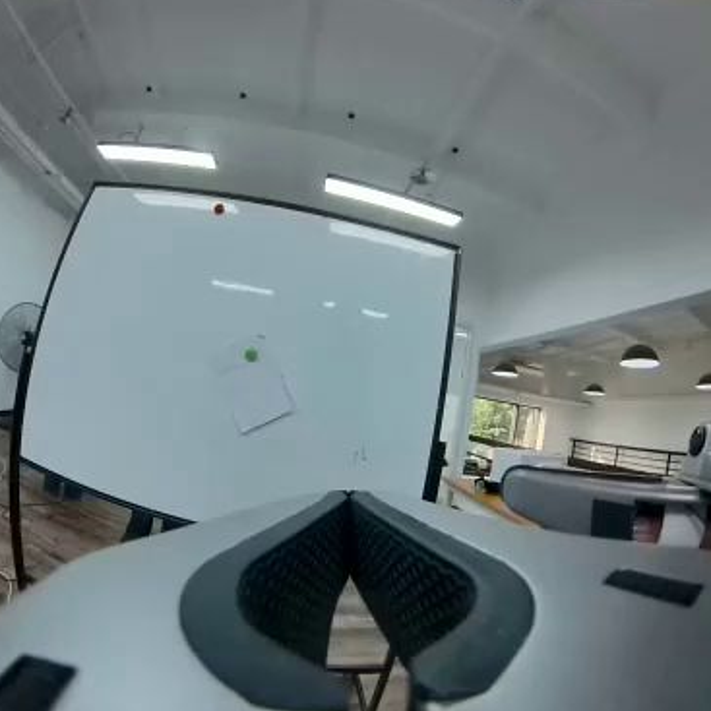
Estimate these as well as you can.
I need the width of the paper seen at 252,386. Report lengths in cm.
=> Around 15.6cm, I'd say.
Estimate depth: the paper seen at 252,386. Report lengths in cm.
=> About 69.4cm.
